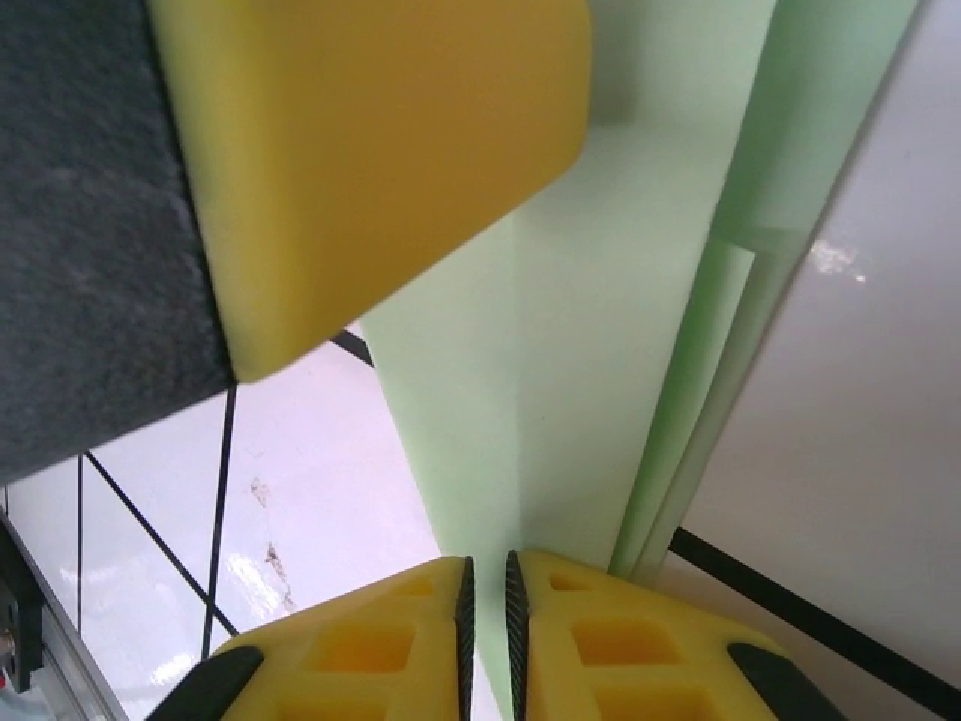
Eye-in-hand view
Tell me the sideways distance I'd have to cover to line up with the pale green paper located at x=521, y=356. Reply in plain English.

The horizontal offset in the image from the tool tip to the pale green paper located at x=521, y=356 is 0.4 cm to the right.

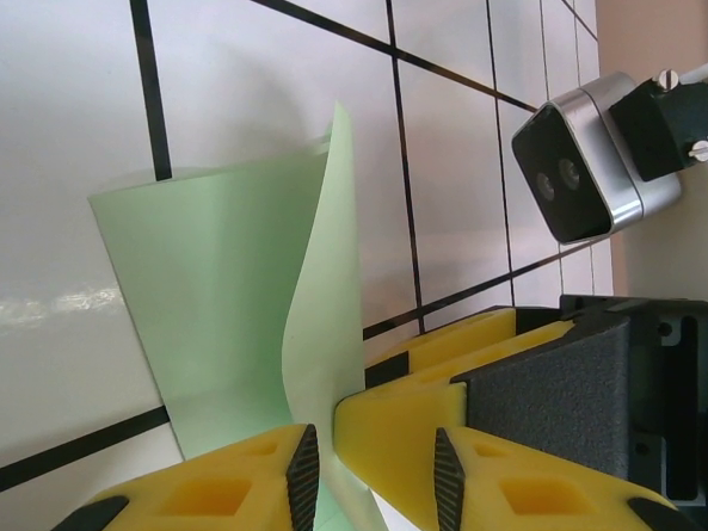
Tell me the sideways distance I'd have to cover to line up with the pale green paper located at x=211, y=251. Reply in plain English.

The horizontal offset in the image from the tool tip to the pale green paper located at x=211, y=251 is 3.9 cm to the left.

